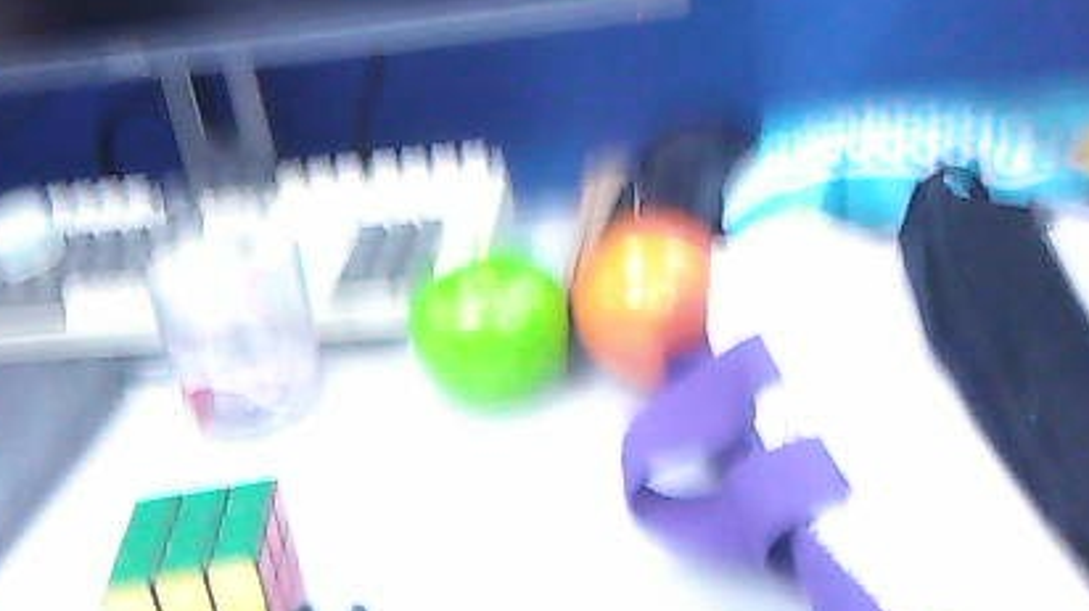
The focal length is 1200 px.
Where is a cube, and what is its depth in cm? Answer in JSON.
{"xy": [204, 583], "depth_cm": 42.2}
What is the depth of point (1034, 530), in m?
0.38
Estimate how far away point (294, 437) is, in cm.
59.7
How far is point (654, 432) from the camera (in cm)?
45.7
